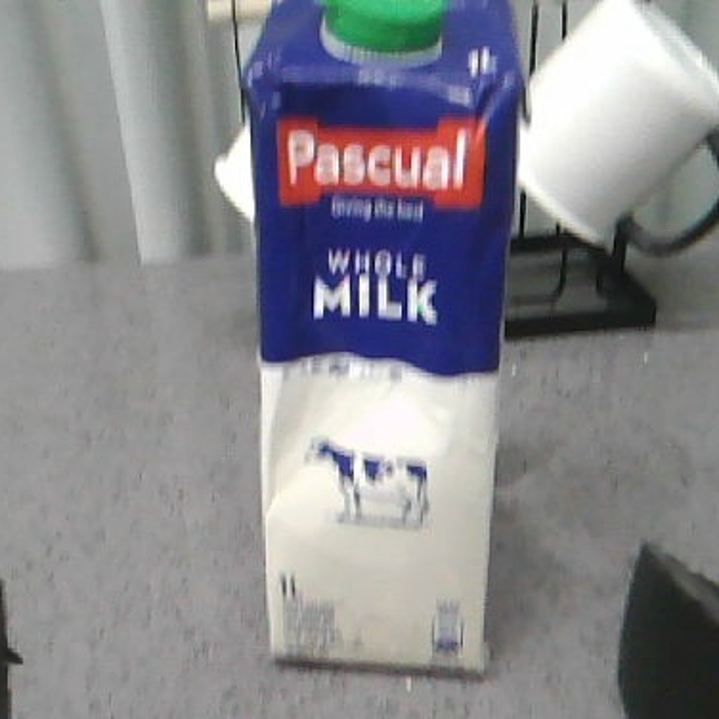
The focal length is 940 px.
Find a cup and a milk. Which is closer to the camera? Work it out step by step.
Cup: at (626, 100), depth ≈ 44.4 cm
Milk: at (383, 152), depth ≈ 23.9 cm
Comparison: 23.9 < 44.4
Closer to the camera: milk
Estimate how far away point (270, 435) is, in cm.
28.2
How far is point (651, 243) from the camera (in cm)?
49.4
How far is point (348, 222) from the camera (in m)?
0.25
